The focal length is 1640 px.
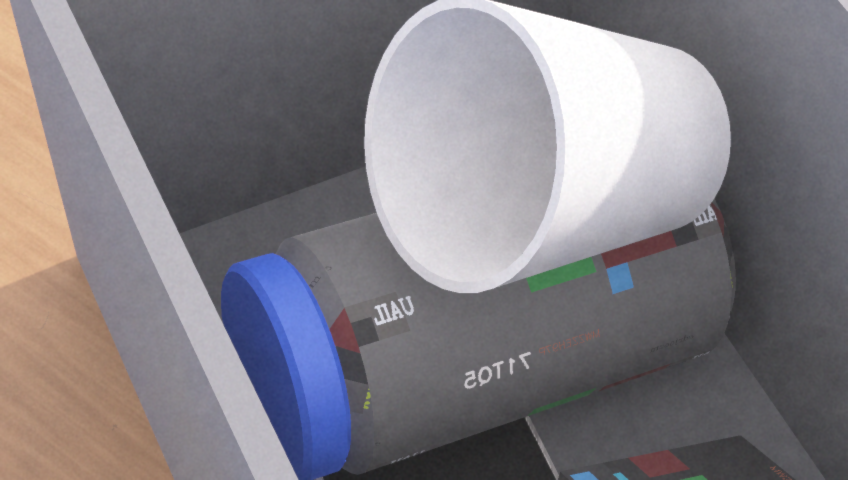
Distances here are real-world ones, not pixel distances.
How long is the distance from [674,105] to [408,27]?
0.247 feet

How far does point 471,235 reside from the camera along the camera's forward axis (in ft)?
1.528

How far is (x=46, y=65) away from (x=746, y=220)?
0.733 feet

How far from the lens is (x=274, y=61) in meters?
0.541

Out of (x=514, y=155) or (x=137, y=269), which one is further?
(x=514, y=155)

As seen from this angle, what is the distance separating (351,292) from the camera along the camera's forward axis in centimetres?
46.9

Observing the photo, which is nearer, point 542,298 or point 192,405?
point 192,405

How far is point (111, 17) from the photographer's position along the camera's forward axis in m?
0.492

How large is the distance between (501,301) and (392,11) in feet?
0.396

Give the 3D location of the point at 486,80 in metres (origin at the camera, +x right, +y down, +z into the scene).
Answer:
(0.018, -0.046, 0.474)

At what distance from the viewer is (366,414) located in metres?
0.469

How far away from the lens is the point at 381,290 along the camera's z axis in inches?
18.54

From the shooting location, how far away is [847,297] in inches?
18.95

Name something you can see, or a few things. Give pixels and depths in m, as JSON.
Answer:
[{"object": "cup", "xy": [498, 142], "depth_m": 0.485}]

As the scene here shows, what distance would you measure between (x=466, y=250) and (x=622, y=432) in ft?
0.388

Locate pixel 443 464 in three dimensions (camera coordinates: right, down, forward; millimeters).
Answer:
(6, 72, 527)

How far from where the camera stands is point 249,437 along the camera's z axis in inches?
13.85

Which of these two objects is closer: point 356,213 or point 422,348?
point 422,348
